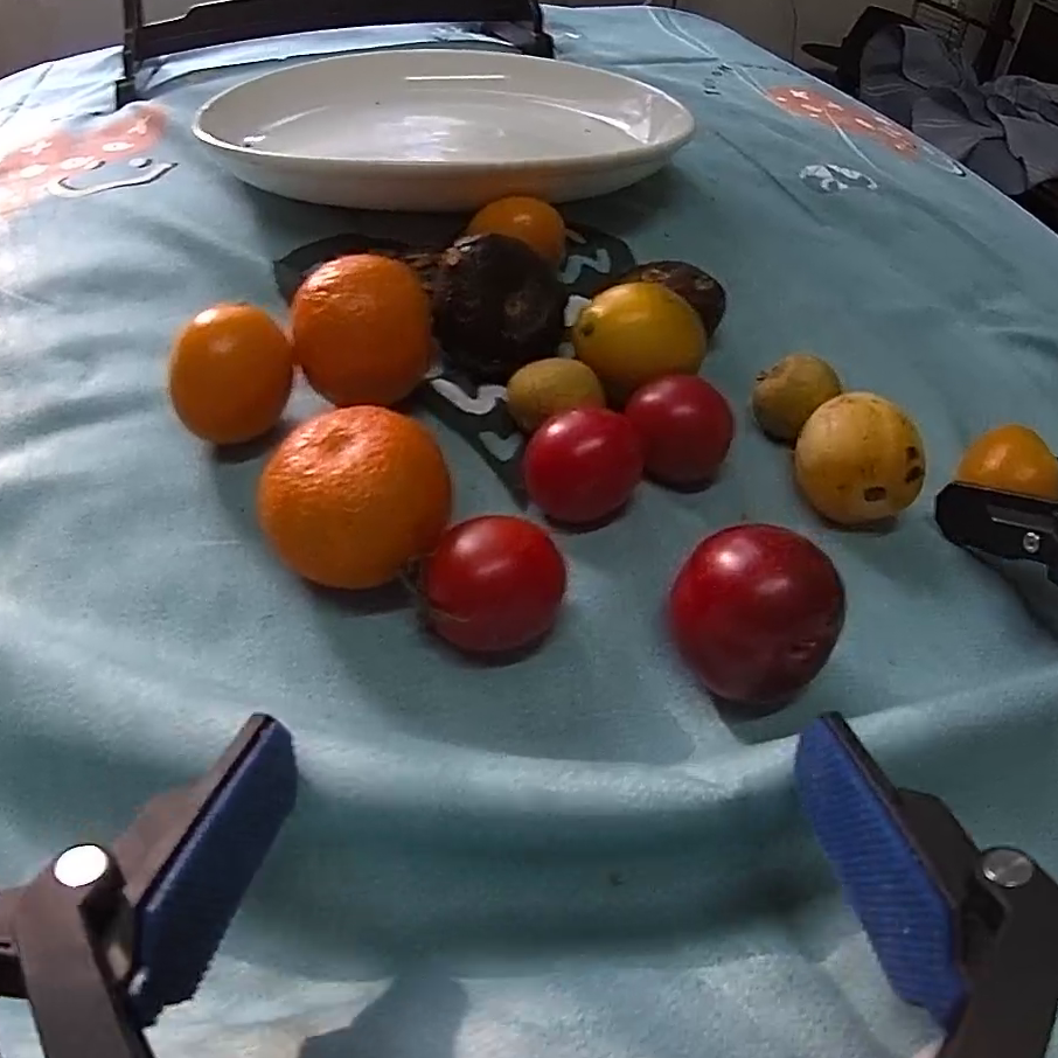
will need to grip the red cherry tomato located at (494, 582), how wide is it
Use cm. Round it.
3 cm.

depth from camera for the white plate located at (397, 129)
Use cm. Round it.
36 cm.

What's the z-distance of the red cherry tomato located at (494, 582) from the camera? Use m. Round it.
0.15 m.

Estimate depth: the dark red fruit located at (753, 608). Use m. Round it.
0.14 m.

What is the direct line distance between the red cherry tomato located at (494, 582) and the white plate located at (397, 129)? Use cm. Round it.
32 cm.

